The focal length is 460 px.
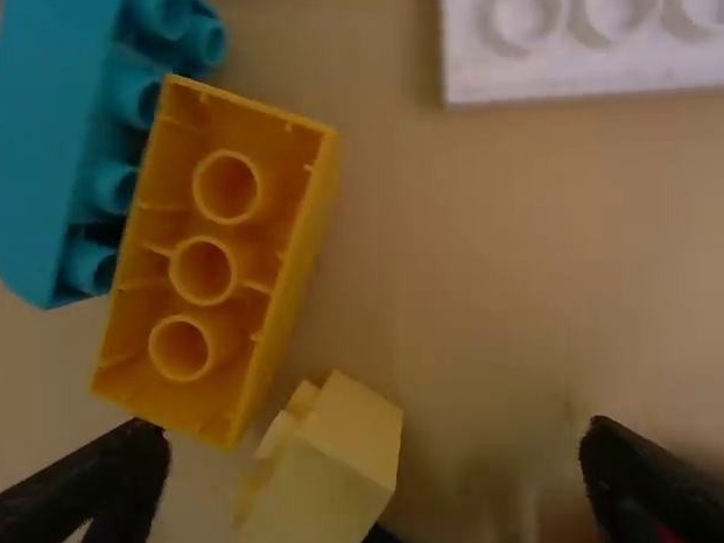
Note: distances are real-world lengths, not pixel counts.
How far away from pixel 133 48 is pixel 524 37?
2.77 inches

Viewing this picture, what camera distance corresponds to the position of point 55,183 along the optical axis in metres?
0.078

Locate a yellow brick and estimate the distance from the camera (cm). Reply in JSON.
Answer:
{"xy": [203, 272], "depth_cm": 8.8}

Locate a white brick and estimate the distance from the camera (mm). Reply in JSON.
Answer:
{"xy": [587, 39], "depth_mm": 83}

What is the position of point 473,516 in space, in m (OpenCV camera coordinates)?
(0.028, 0.061, 0.111)

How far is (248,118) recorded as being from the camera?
0.265 ft

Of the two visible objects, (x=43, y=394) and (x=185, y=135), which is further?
(x=43, y=394)

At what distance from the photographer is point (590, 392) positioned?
0.102 m

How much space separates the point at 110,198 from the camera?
8.1cm

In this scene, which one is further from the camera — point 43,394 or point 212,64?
point 43,394

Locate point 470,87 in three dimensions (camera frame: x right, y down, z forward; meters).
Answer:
(0.021, -0.035, 0.087)

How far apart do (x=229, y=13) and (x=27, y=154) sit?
0.169ft

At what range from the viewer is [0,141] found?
0.078m

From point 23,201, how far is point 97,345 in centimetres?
4.9

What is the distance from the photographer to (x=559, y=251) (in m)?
0.099

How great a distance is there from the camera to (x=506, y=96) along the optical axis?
8.6 centimetres

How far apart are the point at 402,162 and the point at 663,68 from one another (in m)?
0.052

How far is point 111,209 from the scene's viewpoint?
0.083 m
